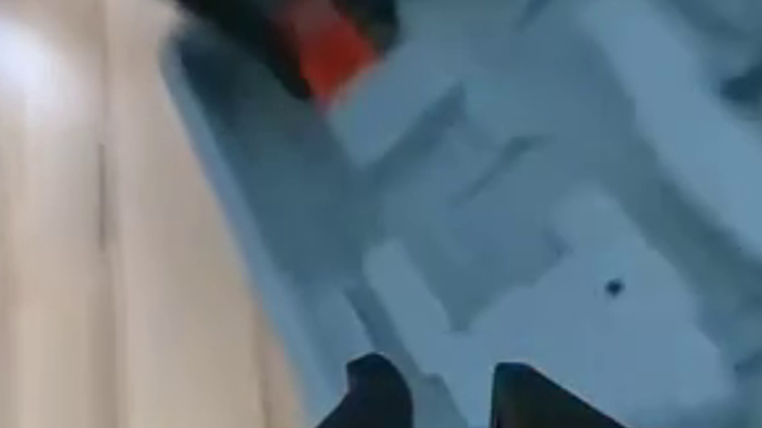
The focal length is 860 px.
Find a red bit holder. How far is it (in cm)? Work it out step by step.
Location: (335, 48)
Opposite edges: (285, 4), (350, 80)
Apparent span = sqrt((350 - 285)^2 + (80 - 4)^2) = 100 px
Physical span: about 2.5 cm
Depth = focal length * physical span / apparent span = 860 * 2.5 / 100 = 21.5 cm
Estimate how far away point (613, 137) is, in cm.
17.6
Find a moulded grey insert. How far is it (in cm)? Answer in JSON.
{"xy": [445, 216], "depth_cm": 18.9}
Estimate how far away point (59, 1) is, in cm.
34.0
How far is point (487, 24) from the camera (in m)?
0.20
